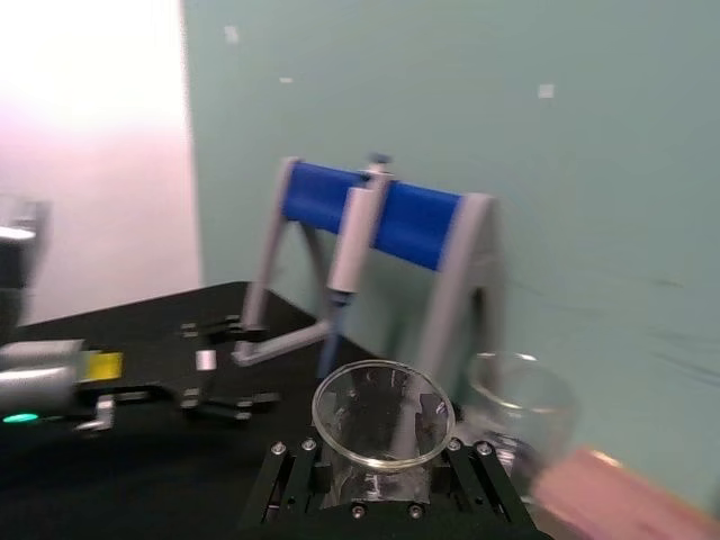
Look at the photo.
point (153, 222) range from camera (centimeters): 102.5
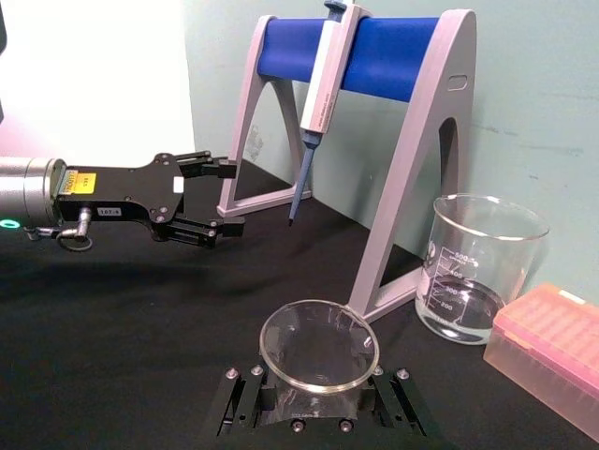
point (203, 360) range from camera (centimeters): 31.1
